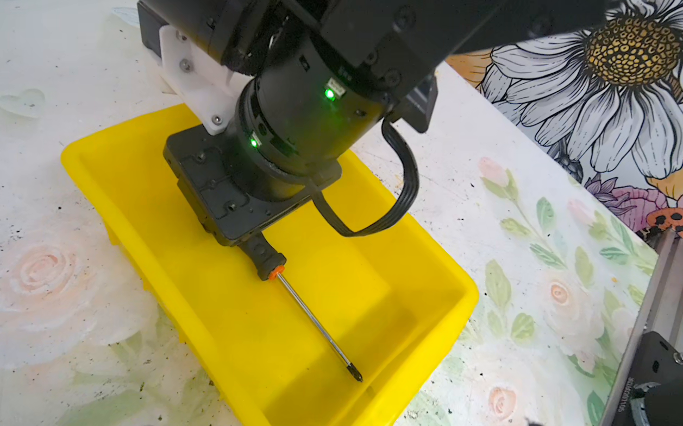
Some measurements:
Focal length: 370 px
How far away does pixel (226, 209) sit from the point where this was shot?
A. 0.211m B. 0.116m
A. 0.211m
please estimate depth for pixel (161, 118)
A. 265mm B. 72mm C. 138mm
A. 265mm
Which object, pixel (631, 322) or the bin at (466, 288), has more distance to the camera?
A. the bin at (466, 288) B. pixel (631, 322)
B. pixel (631, 322)
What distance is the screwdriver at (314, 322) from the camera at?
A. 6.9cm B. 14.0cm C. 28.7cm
C. 28.7cm
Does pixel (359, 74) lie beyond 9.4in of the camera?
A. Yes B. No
B. No
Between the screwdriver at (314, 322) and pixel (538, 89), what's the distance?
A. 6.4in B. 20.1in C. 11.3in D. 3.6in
B. 20.1in
